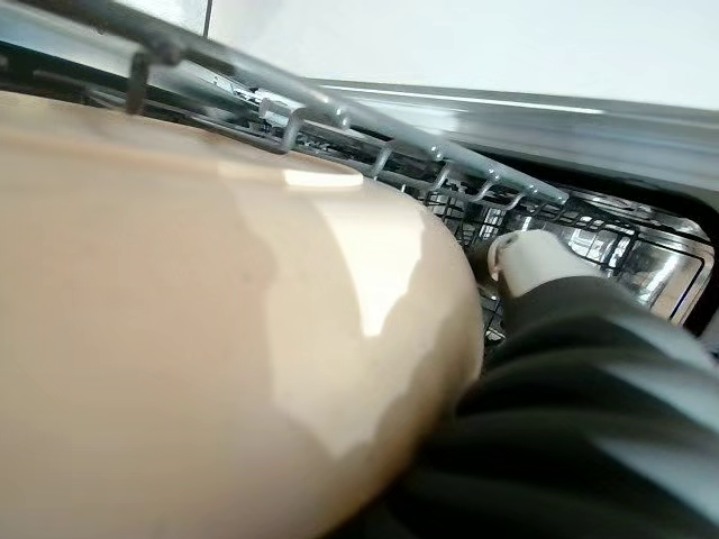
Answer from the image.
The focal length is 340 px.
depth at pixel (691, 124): 131 mm
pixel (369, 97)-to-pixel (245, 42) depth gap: 125 mm
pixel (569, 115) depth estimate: 163 mm
